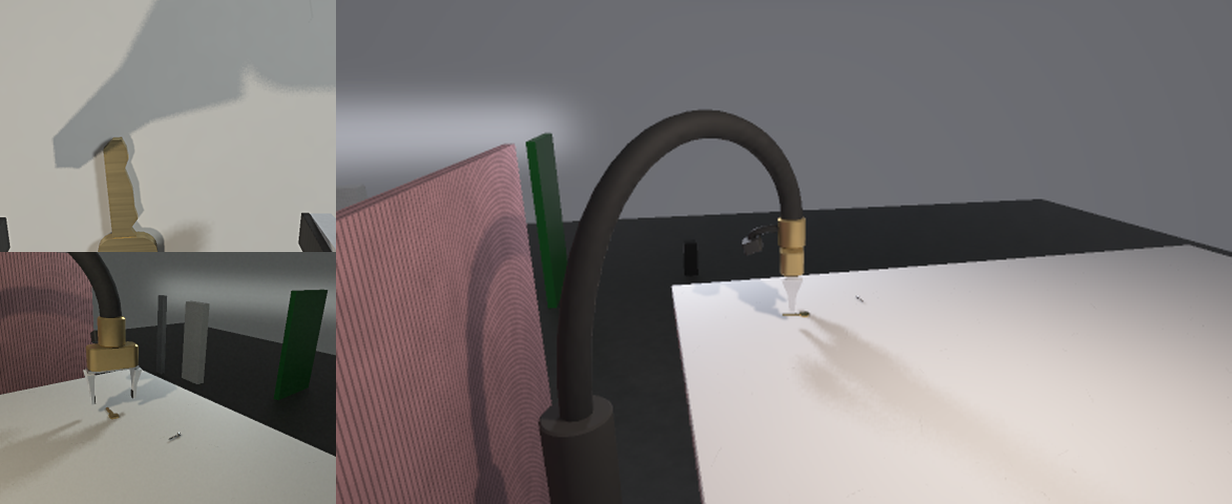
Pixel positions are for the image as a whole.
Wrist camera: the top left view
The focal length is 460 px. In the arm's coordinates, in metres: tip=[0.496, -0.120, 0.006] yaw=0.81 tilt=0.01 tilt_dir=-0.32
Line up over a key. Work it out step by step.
Key: pixel (123, 211)
Spot straight below the gripper: (153, 186)
Error right in the image ≈ -0.009 m
Error up in the image ≈ -0.006 m
Image right, in the arm's axes = (cos(yaw), sin(yaw)) = (cos(0.81), sin(0.81)) = (0.689, 0.724)
Image up, in the arm's axes = (-sin(yaw), cos(yaw)) = (-0.724, 0.689)
Move = error right × image right + error up × image up = -0.009 × (0.689, 0.724) + (-0.006) × (-0.724, 0.689) = (-0.002, -0.011) m
Target = tip + move = (0.496, -0.120) + (-0.002, -0.011) = (0.494, -0.131) m
Length of the move = √((-0.002)² + (-0.011)²) = 0.011 m
Lined up before moving (within 0.02 m)? 0.011 < 0.02, so yes
